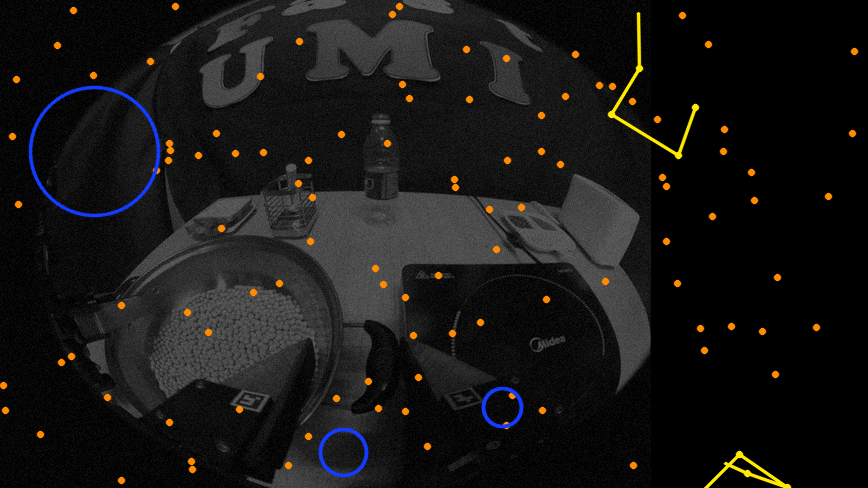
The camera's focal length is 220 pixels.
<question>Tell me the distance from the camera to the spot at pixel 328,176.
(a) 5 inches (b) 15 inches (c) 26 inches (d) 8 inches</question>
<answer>c</answer>
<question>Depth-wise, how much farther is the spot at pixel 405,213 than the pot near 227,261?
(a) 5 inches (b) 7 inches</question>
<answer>b</answer>
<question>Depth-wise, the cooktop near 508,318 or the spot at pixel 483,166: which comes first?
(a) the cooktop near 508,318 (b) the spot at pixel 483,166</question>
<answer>a</answer>
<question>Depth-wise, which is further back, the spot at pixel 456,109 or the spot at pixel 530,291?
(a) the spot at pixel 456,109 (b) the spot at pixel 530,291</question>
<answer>a</answer>
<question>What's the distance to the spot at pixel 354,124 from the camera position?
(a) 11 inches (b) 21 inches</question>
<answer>b</answer>
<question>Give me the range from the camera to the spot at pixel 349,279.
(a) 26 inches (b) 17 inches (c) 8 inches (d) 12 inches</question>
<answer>d</answer>
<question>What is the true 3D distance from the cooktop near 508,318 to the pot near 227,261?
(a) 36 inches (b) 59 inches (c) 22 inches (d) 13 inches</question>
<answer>d</answer>
